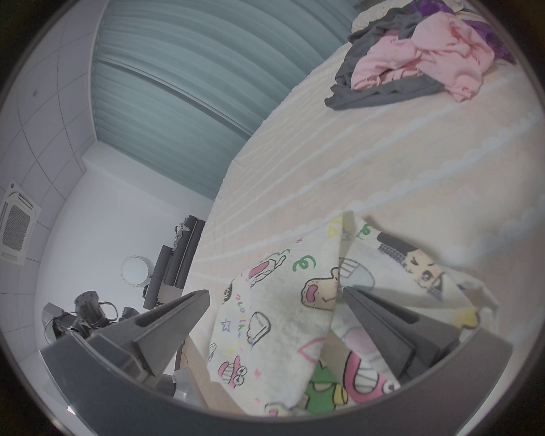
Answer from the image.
Please tell me the depth of the spot at (238, 148) as seen from the camera. In meters, please. Leave out the unit.
1.644
Tell me the distance between the camera and the spot at (375, 164). In meters, please. Leave out the unit.
0.154
Q: distance between the spot at (238, 148) and the spot at (219, 266) in meters? Leave out the unit.
1.577
How far is the spot at (289, 228) to the spot at (299, 178) in meters? Leave out the unit.
0.108
